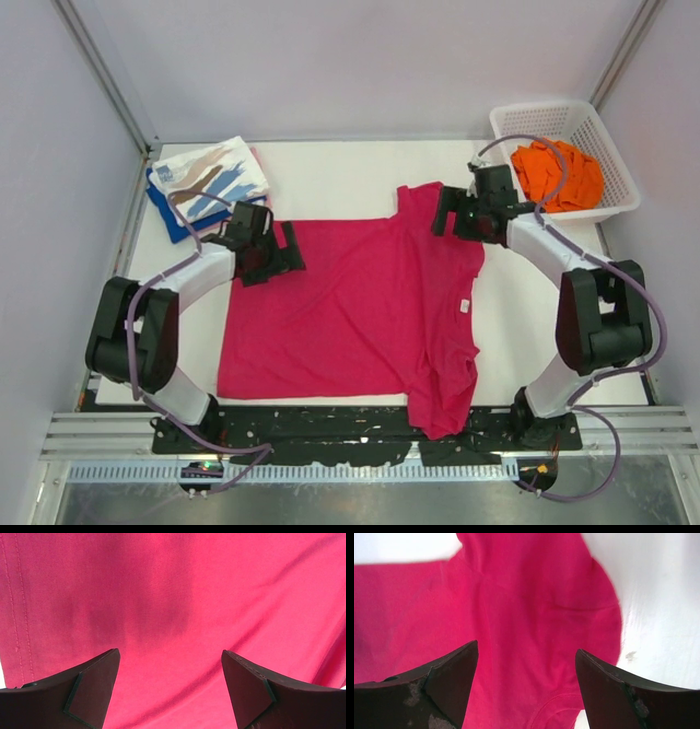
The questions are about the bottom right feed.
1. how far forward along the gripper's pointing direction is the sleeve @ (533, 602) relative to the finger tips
8 cm
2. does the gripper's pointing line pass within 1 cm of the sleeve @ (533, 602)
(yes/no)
no
